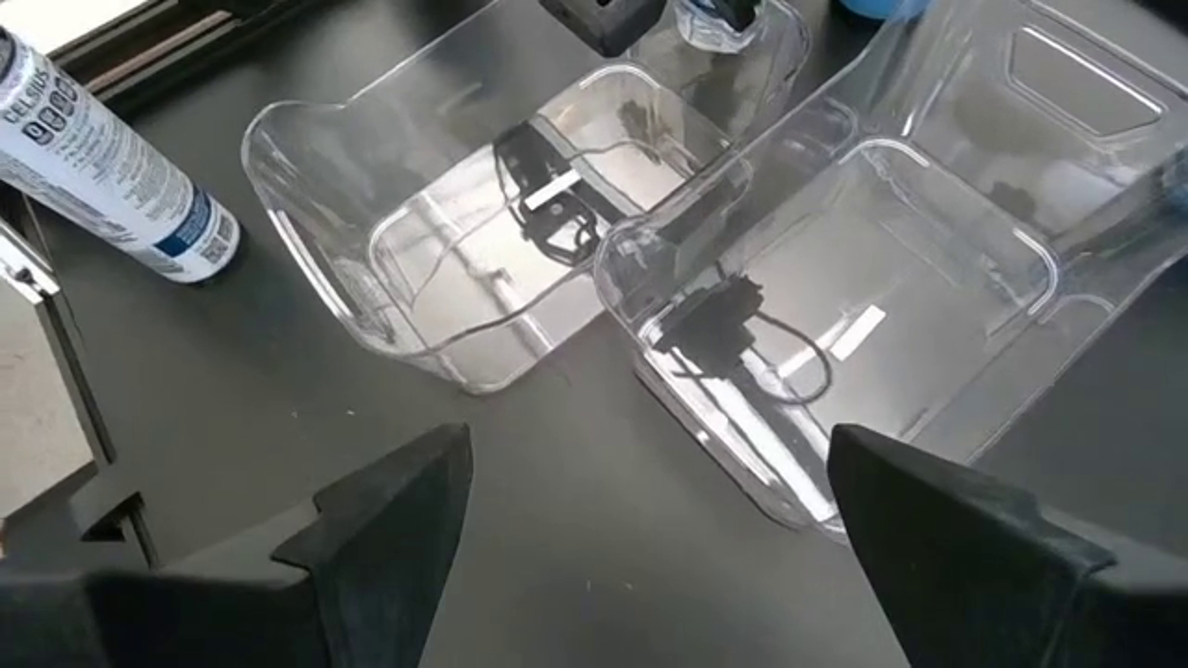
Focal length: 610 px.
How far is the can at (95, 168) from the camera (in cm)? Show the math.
Real size ≈ 5.5 cm
Edges: (58, 212), (129, 128)
Apparent size = √((129 - 58)² + (212 - 128)²) = 110 px
Distance from the camera = focal length × real size / apparent size = 610 × 5.5 / 110 = 30.5 cm
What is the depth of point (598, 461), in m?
0.332
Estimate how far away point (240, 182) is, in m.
0.419
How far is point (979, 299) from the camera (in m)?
0.348
